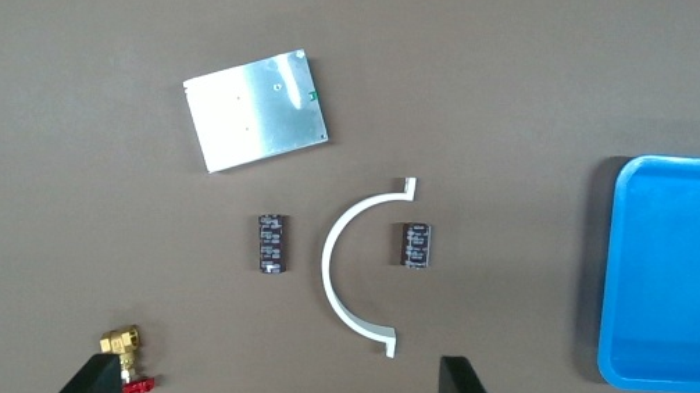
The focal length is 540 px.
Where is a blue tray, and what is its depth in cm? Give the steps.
Position in the image: (643, 258)
Edge pixels: (674, 392), (687, 158)
Apparent size = √((687 − 674)² + (392 − 158)²) = 234 px
Physical size ≈ 26.2 cm
Distance from the camera = focal length × physical size / apparent size = 540 × 26.2 / 234 = 60.5 cm
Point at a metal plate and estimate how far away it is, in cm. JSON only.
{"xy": [254, 111], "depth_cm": 55.9}
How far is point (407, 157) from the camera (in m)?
0.605
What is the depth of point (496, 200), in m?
0.610
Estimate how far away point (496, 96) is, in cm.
60.4
